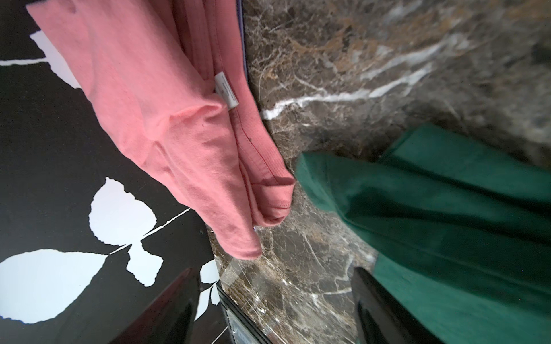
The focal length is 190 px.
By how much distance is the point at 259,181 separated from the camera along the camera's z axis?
0.181m

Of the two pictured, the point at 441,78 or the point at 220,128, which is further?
the point at 220,128

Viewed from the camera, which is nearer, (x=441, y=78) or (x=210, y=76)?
(x=441, y=78)

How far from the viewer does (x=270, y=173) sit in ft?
0.571

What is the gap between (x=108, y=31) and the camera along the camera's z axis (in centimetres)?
10.8

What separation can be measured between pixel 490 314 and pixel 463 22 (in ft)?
0.444

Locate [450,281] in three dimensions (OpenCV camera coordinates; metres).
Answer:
(0.076, 0.045, 0.081)

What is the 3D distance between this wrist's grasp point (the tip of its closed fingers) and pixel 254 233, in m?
0.069

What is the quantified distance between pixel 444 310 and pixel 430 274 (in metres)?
0.061

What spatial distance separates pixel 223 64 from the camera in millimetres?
150

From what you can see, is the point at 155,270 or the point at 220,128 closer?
the point at 220,128

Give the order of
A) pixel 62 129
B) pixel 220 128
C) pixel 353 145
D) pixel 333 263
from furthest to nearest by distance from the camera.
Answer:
pixel 62 129, pixel 333 263, pixel 220 128, pixel 353 145

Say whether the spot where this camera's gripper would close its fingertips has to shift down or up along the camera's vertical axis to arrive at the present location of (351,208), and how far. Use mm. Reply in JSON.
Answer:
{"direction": "up", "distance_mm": 30}

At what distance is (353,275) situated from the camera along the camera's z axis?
0.300 feet

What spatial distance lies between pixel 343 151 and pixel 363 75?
0.044 m

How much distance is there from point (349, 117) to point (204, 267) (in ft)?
1.414

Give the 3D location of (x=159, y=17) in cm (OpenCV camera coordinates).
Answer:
(-6.3, -7.9, 10.9)

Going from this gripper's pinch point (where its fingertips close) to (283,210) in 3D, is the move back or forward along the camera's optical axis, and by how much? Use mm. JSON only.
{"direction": "forward", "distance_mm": 78}

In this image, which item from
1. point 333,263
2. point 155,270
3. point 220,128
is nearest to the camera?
point 220,128

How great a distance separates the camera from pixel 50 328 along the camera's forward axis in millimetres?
251

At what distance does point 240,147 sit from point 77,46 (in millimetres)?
180

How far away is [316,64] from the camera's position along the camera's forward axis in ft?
0.388

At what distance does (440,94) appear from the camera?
8.6 centimetres

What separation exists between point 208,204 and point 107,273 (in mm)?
245

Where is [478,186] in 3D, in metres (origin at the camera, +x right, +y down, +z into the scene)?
(0.089, 0.008, 0.082)

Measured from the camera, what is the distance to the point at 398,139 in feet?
0.316

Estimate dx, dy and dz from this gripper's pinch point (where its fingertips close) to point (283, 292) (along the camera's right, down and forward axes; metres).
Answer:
(0.017, 0.102, 0.155)
